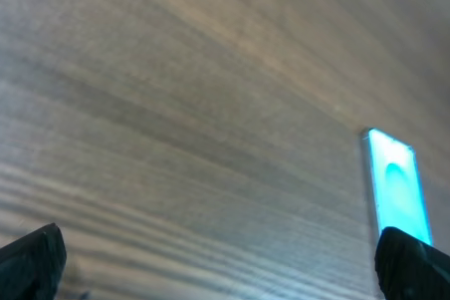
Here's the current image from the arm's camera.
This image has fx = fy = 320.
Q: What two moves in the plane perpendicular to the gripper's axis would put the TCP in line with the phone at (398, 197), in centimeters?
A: Right 14.5 cm, down 9.7 cm.
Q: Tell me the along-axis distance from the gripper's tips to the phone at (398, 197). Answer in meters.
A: 0.145 m.
